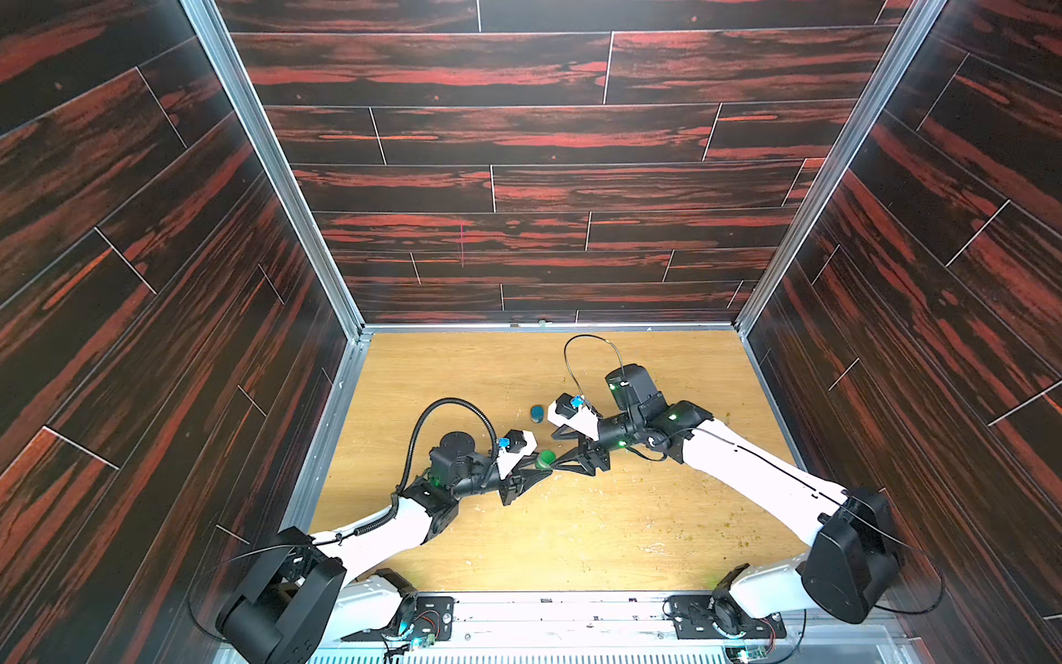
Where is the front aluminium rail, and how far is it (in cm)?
(489, 627), 74.9 cm
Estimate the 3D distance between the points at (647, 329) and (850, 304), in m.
0.506
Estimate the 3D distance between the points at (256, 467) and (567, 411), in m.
0.663
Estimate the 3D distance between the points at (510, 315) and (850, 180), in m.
0.862
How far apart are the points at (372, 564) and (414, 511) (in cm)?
9.6
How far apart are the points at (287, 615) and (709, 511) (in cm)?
79.7
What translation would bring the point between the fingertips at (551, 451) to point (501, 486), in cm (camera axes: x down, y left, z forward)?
5.5, 8.9, -3.5
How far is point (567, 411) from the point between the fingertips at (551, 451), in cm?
14.0
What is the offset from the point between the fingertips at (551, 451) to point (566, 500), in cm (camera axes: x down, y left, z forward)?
13.7, -4.1, 14.4
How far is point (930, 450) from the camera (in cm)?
67.4
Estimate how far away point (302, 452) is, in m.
1.003
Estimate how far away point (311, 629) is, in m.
0.426
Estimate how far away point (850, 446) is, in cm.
83.8
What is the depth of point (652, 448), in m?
0.598
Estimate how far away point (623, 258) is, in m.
1.060
